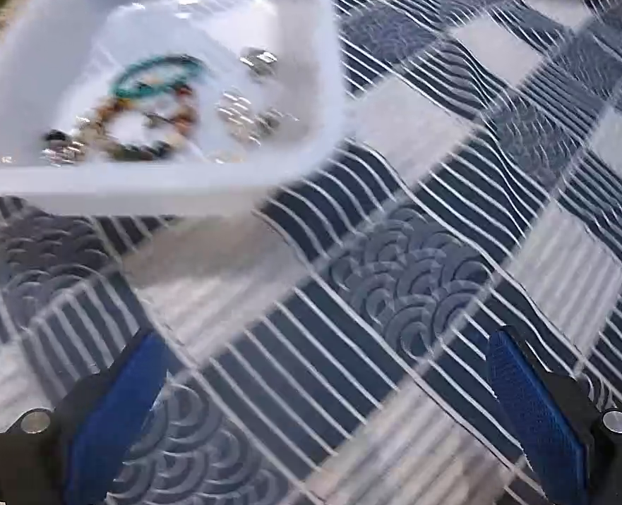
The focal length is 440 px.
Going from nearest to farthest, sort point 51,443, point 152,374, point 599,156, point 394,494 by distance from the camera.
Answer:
point 51,443, point 152,374, point 394,494, point 599,156

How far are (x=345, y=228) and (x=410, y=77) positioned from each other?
141 mm

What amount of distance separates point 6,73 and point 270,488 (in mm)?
267

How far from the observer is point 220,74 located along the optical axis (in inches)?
11.14

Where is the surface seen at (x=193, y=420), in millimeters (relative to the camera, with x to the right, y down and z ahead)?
(-53, 77, 184)

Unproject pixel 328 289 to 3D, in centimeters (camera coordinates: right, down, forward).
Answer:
(0.9, 1.9, 21.7)

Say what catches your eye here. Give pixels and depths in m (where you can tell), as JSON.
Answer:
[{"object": "teal bead bracelet", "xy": [155, 75]}, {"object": "white plastic tray", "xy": [39, 56], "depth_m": 0.228}]

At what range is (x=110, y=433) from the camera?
0.261 ft

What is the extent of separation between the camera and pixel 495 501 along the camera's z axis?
17.3 centimetres

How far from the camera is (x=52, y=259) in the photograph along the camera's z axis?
0.685ft

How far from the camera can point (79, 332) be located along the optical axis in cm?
19.4

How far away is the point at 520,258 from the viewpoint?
0.230 m

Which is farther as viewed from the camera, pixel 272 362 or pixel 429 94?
pixel 429 94

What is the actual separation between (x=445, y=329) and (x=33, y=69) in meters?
0.295

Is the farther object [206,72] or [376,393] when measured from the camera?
[206,72]

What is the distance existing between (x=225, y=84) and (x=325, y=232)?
5.17 inches

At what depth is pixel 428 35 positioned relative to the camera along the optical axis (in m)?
0.319

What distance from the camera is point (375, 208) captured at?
23.9 cm
